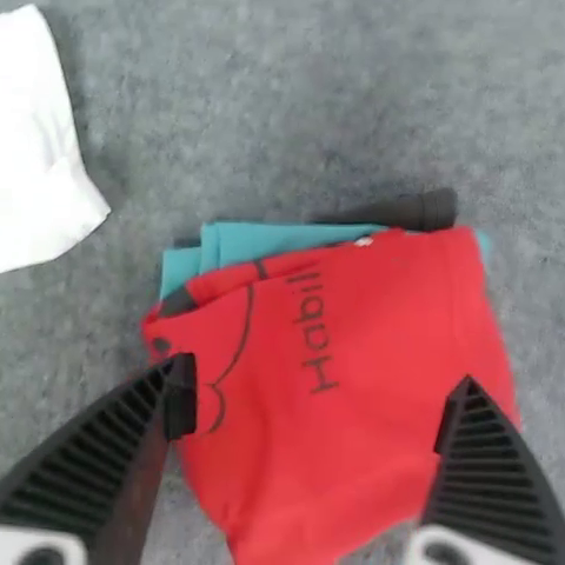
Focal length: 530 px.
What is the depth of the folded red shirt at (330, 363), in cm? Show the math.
Actual size ≈ 14.2 cm
Edge pixels: (300, 252), (377, 533)
Size in the image = √((377 - 300)² + (533 - 252)²) = 291 px
Distance from the camera = focal length × actual size / size in the image = 530 × 14.2 / 291 = 25.9 cm
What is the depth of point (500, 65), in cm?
34.0
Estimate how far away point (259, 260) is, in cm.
26.6
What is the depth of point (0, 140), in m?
0.268
